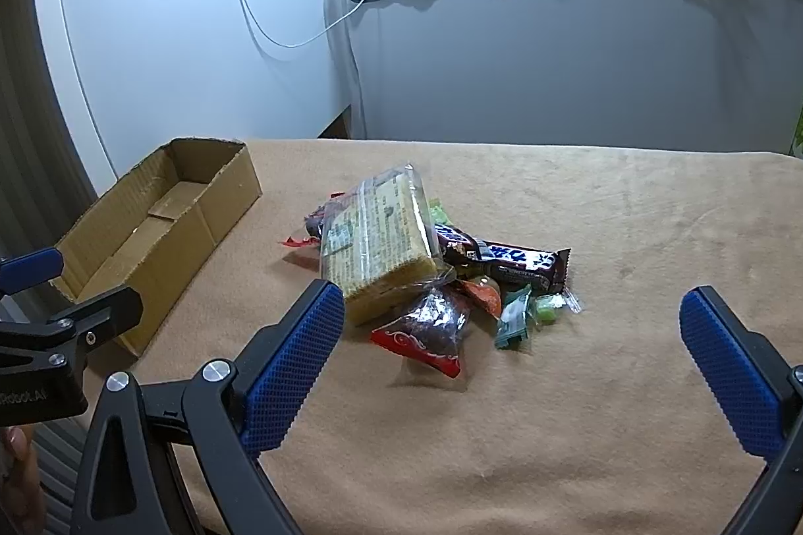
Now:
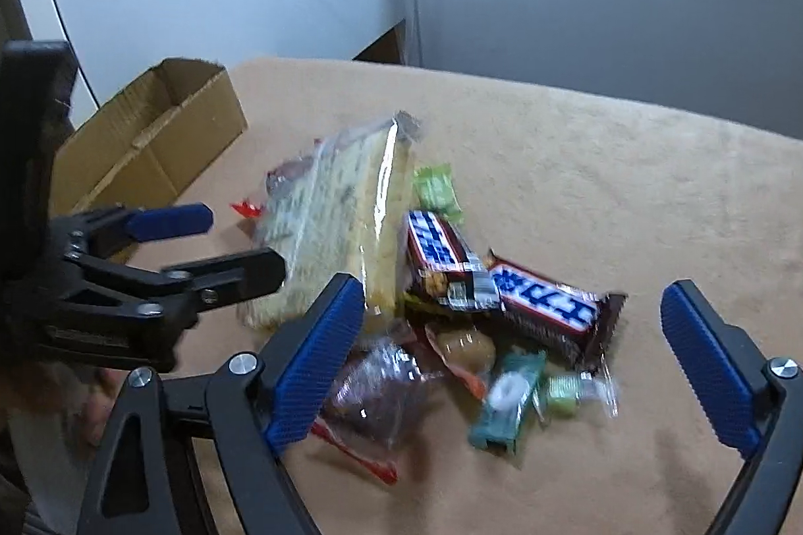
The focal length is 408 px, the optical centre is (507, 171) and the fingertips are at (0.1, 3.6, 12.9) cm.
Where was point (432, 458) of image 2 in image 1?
[474, 363]
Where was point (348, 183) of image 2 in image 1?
[390, 204]
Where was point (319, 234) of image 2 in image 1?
[381, 232]
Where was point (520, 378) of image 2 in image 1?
[518, 302]
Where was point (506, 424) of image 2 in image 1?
[517, 325]
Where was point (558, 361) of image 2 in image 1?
[538, 289]
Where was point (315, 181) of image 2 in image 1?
[365, 206]
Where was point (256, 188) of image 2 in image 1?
[296, 229]
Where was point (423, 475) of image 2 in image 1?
[471, 373]
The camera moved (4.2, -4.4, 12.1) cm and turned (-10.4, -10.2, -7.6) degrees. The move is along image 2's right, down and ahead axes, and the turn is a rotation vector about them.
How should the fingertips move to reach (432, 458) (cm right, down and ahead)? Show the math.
Match in image 1: (474, 363)
Lens distortion: too large to triangulate
Estimated depth ≈ 13.6 cm
Right of the camera ≈ -3.1 cm
Down from the camera ≈ 11.9 cm
From the fingertips = (right, down, depth) − fingertips = (-3.1, 11.9, 13.6) − (0.1, 3.6, 12.9) = (-3.2, 8.3, 0.7) cm
Between the fingers? no
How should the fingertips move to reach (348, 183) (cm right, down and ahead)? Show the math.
Match in image 1: (390, 204)
Lens distortion: small
Without the rotation = (390, 204) rotated by (10.4, 10.2, 7.6) degrees = (467, 119)
Parallax in x = 467 − 348 = 119 px
Pixels from centre = 467 − 507 = -40 px
Depth = (focal length × move right − pixels from centre × move ahead) ÷ parallax = (408 × 4.2 − (-40) × 12.1) ÷ 119 = (1713.6 − (-484)) ÷ 119 = 2197.6 ÷ 119 = 18.5 cm
Right of the camera ≈ -7.6 cm
Down from the camera ≈ 0.6 cm
From the fingertips = (right, down, depth) − fingertips = (-7.6, 0.6, 18.5) − (0.1, 3.6, 12.9) = (-7.7, -3.0, 5.6) cm
Between the fingers? no
